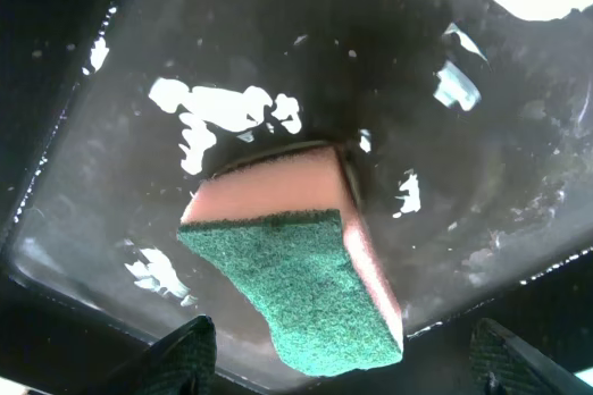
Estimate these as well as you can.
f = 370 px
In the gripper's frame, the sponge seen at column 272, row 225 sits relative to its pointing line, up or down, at 0.022 meters up.
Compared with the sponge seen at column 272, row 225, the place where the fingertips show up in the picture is lower.
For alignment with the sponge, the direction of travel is left.
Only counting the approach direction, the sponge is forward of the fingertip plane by 0.020 meters.
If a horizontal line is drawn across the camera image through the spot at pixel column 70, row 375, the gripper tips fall above it.
